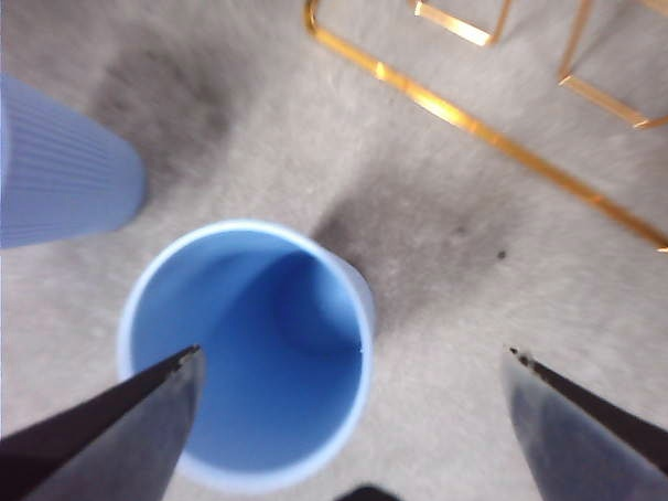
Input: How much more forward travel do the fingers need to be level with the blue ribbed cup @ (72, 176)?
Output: 10.0 centimeters
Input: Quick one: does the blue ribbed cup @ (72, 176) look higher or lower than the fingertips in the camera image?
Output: higher
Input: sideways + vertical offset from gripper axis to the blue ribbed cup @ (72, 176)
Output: 12.5 centimeters left, 3.0 centimeters up
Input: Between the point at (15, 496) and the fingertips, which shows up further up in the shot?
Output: the fingertips
